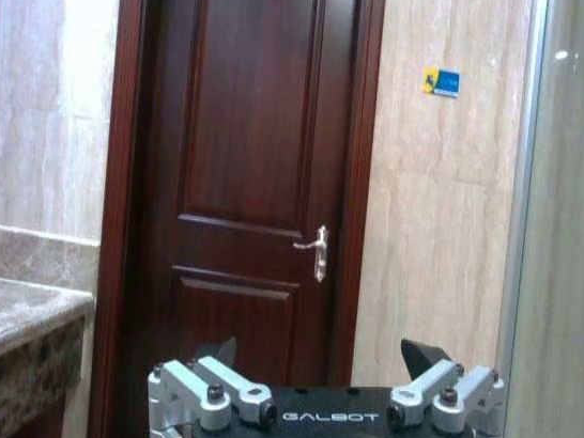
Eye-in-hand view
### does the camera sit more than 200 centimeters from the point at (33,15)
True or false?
False

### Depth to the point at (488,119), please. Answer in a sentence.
I'd say 114.5 centimeters.

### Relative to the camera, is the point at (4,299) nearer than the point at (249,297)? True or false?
True

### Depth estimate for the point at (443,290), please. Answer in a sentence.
I'd estimate 112.8 centimeters.

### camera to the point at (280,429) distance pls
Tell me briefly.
13.4 centimeters or so.

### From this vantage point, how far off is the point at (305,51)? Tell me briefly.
About 121.9 centimeters.

